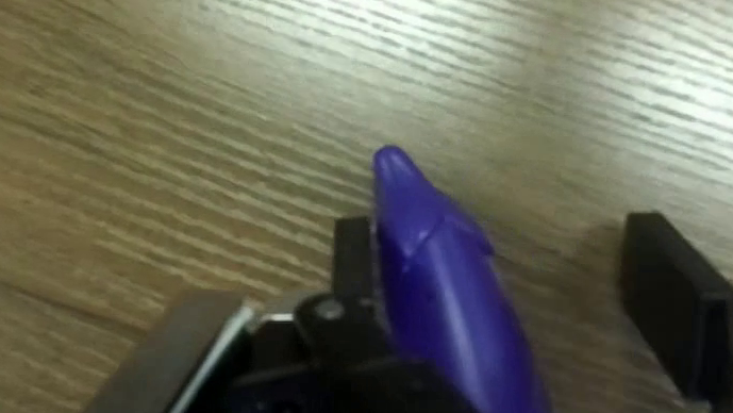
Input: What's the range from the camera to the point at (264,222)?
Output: 18.8 cm
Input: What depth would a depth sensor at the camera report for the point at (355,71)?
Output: 18.8 cm
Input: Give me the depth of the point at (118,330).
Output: 18.8 cm
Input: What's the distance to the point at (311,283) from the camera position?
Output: 18.6 cm
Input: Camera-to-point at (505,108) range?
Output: 18.5 cm
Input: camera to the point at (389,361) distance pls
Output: 10.4 cm
